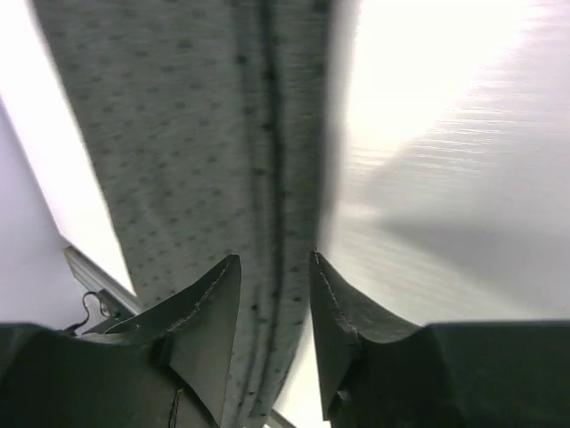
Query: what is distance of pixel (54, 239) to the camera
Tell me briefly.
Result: The camera sees pixel (54, 239) at a depth of 716 millimeters.
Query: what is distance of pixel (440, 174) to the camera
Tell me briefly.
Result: The camera sees pixel (440, 174) at a depth of 124 millimeters.
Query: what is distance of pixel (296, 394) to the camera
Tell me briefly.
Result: The camera sees pixel (296, 394) at a depth of 268 millimeters.
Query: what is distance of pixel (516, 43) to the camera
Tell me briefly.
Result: The camera sees pixel (516, 43) at a depth of 95 millimeters.
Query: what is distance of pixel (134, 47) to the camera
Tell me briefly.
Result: The camera sees pixel (134, 47) at a depth of 221 millimeters.
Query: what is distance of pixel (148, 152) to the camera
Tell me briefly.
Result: The camera sees pixel (148, 152) at a depth of 257 millimeters.
